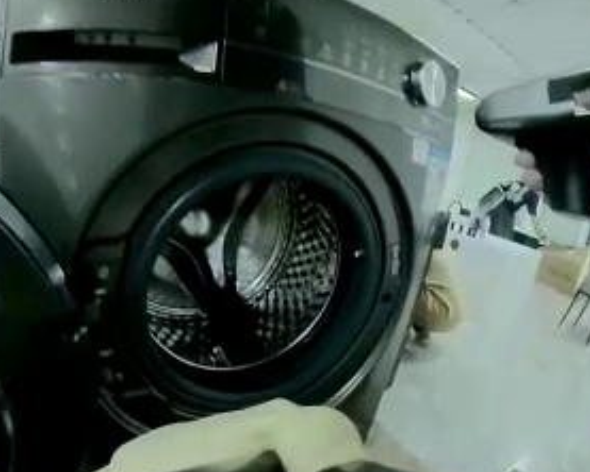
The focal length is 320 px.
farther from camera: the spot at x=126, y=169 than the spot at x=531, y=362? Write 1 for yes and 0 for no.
0
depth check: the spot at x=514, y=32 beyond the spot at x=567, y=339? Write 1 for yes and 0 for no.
1
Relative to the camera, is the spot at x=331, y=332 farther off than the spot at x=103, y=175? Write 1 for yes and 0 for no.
1
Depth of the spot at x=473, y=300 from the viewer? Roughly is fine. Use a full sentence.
Relative to the camera, the spot at x=473, y=300 sits at a depth of 2.7 m.
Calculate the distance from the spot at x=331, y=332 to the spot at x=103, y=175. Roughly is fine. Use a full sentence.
Measured point to point, the spot at x=331, y=332 and the spot at x=103, y=175 are 0.4 m apart.
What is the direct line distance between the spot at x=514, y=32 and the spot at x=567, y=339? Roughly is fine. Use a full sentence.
Measured point to point, the spot at x=514, y=32 and the spot at x=567, y=339 are 3.3 m apart.
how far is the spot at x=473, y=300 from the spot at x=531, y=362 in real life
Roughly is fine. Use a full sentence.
A straight line from the spot at x=531, y=362 to the spot at x=473, y=300 would be 0.9 m long.
